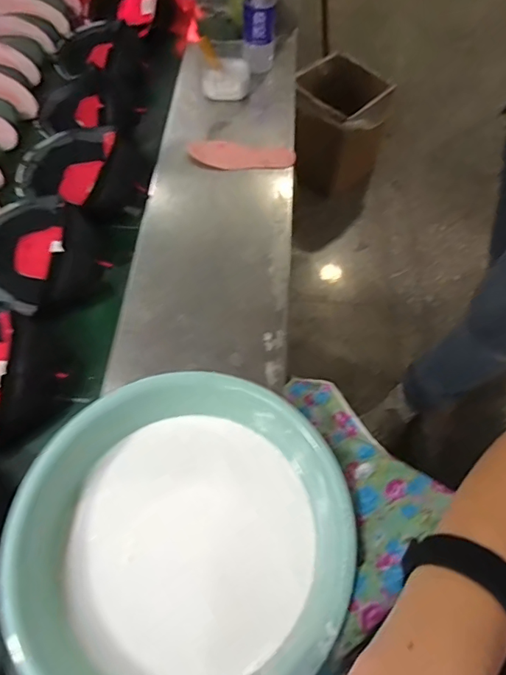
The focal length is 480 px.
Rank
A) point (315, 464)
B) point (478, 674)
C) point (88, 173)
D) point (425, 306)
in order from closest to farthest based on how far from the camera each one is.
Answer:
point (478, 674)
point (315, 464)
point (88, 173)
point (425, 306)

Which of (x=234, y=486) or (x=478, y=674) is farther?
(x=234, y=486)

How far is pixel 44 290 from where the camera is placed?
70.2 centimetres

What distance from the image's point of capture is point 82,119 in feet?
2.943

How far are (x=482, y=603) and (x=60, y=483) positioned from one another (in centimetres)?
38.7

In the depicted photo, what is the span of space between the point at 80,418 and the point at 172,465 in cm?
11.2

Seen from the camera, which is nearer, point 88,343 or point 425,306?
point 88,343

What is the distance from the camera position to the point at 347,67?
1.544 m

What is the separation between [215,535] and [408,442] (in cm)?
96.7

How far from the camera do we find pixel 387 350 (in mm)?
1381

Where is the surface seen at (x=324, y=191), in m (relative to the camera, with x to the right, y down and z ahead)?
(0.262, -0.537, 1.747)

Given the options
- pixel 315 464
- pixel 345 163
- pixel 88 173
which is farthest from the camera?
pixel 345 163

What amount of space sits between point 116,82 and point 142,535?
74.0 cm

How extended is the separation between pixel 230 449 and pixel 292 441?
82 mm

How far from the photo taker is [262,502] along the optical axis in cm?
54.5

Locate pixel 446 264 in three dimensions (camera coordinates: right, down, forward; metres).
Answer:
(0.662, -0.250, 1.636)

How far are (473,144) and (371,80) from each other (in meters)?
0.423

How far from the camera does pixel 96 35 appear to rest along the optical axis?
98.1cm

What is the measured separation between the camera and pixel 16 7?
1.036 metres

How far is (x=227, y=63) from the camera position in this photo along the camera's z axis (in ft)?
2.970

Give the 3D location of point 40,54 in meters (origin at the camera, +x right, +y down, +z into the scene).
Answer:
(-0.430, -0.574, 0.965)

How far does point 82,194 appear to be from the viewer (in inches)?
30.66

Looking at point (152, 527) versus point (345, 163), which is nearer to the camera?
point (152, 527)
